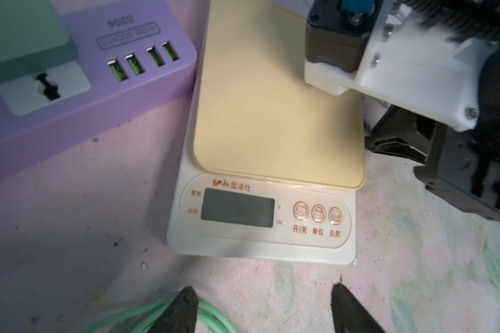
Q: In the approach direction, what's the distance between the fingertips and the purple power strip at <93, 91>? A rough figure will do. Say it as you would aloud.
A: fifty-six millimetres
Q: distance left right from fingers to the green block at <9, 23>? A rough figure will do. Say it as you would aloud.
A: one hundred millimetres left
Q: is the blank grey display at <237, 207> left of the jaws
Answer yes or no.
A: yes
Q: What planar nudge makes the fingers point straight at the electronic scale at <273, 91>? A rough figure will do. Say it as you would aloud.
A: seven millimetres right; sixty-one millimetres up
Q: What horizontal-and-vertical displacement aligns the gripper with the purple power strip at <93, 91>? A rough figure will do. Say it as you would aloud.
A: eighty-nine millimetres left; sixty-nine millimetres up
